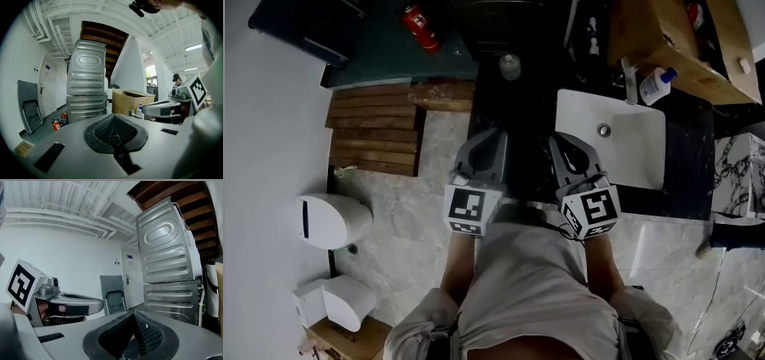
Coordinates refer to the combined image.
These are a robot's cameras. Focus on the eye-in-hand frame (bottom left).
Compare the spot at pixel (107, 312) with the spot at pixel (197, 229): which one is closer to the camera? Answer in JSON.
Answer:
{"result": "spot at pixel (197, 229)"}
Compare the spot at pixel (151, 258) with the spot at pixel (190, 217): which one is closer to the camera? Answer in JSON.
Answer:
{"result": "spot at pixel (151, 258)"}
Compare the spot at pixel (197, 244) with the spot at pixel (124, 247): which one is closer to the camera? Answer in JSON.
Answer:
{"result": "spot at pixel (197, 244)"}
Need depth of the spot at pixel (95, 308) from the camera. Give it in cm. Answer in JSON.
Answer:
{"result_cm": 15.0}
